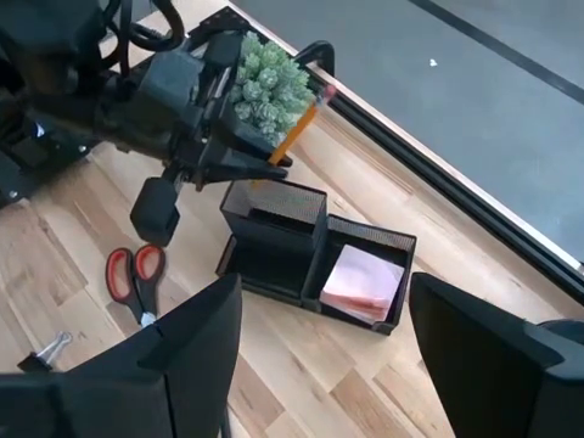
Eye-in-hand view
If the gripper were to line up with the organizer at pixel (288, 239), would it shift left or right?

left

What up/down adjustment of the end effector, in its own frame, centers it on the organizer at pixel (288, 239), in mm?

116 down

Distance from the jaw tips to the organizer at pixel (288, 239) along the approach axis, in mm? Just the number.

301

